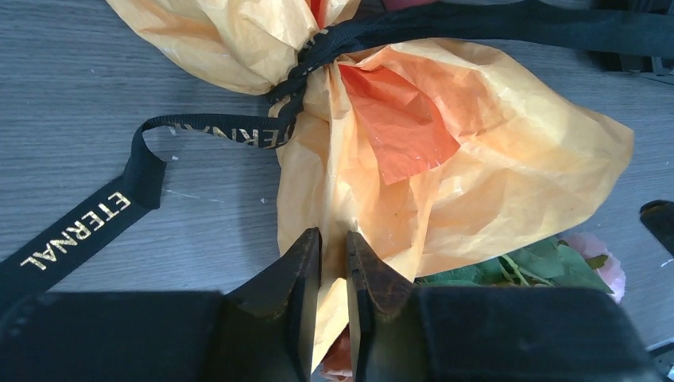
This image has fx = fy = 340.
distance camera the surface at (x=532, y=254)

around 24.8 centimetres

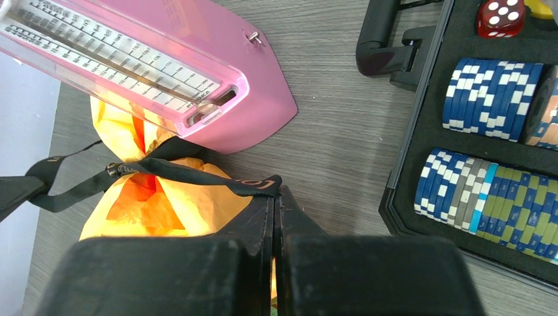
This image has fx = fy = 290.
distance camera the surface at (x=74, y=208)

around 42.8 centimetres

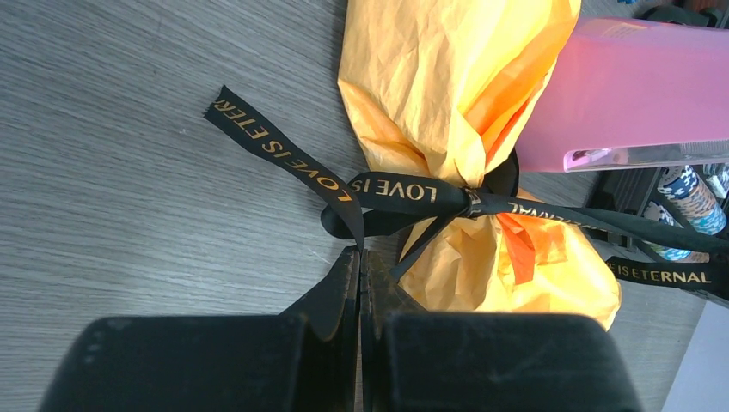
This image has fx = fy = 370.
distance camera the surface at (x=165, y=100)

around 18.4 centimetres

